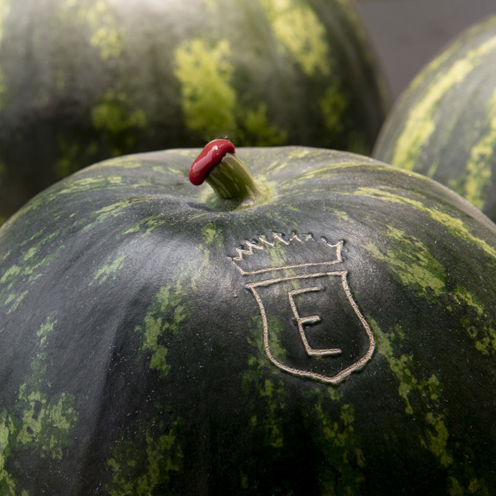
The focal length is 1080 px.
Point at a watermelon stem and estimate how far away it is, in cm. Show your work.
Position in the image: (232, 180)
Edges: (214, 167), (256, 197)
Span in pixels = sqrt((256 - 214)^2 + (197 - 167)^2) = 52 px
Actual span ≈ 2.2 cm
Depth = focal length * actual span / span in pixels = 1080 * 2.2 / 52 = 45.7 cm
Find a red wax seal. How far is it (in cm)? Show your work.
Position in the image: (209, 159)
Edges: (190, 180), (227, 139)
Span in pixels = sqrt((227 - 190)^2 + (180 - 139)^2) = 55 px
Actual span ≈ 2.3 cm
Depth = focal length * actual span / span in pixels = 1080 * 2.3 / 55 = 45.2 cm
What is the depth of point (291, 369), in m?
0.39
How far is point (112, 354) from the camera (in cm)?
39.8
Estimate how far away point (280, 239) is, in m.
0.42
